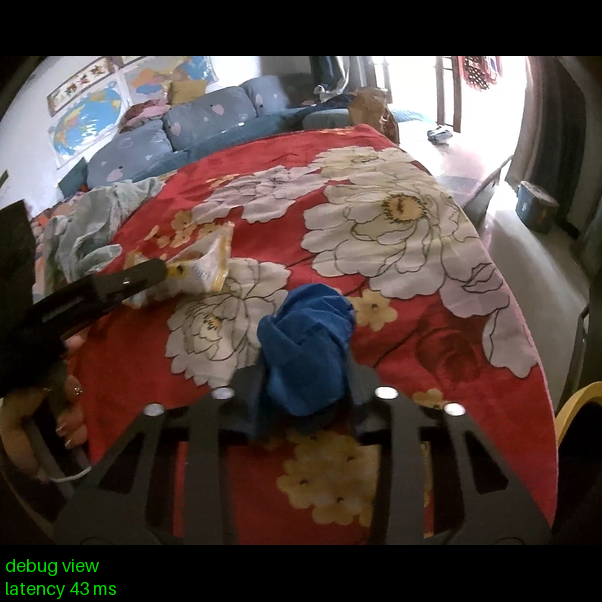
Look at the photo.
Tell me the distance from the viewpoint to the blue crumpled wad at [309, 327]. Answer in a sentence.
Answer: Measured from the camera, the blue crumpled wad at [309, 327] is 3.7in away.
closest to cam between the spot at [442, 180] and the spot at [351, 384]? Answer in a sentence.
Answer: Of the spot at [442, 180] and the spot at [351, 384], the lower depth value goes to the spot at [351, 384].
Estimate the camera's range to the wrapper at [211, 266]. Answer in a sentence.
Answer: From the look of it, the wrapper at [211, 266] is 6.3in from the camera.
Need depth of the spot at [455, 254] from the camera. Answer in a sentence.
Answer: The z-distance from the camera to the spot at [455, 254] is 5.4in.
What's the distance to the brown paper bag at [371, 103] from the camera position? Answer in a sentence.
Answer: From where the picture was taken, the brown paper bag at [371, 103] is about 23.8in away.
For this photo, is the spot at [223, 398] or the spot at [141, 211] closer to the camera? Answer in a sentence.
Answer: Checking the spot at [223, 398] against the spot at [141, 211], the one with less depth is the spot at [223, 398].
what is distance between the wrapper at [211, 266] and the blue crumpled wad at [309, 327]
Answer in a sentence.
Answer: The distance from the wrapper at [211, 266] to the blue crumpled wad at [309, 327] is 4.0in.
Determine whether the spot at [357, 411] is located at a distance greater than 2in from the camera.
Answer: Yes.
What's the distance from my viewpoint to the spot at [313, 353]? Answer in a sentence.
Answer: The camera is separated from the spot at [313, 353] by 3.4in.
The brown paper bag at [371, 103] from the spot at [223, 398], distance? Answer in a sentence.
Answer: distance from the brown paper bag at [371, 103] to the spot at [223, 398] is roughly 37.6in
